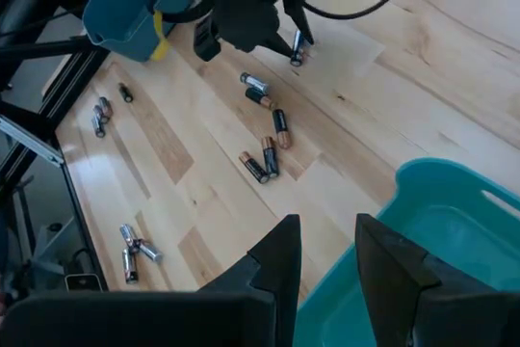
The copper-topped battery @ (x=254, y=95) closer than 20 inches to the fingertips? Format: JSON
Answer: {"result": true}
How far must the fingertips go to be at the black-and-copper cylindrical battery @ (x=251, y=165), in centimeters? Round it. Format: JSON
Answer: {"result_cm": 28}
